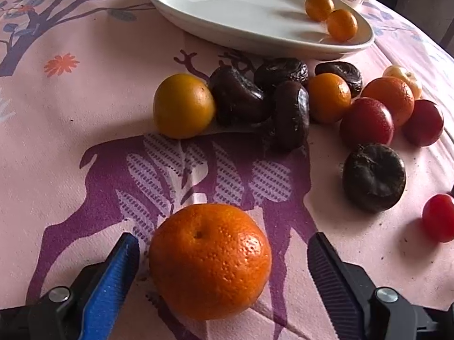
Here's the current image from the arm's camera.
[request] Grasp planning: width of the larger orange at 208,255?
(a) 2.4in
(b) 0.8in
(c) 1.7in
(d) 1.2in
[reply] c
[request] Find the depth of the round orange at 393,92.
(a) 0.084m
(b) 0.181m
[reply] b
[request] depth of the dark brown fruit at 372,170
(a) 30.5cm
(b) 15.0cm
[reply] b
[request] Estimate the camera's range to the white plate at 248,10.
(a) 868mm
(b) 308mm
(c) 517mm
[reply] b
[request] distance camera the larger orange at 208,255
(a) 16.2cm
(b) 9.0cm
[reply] b
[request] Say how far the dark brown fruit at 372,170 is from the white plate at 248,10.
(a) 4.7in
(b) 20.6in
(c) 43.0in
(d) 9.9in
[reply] d
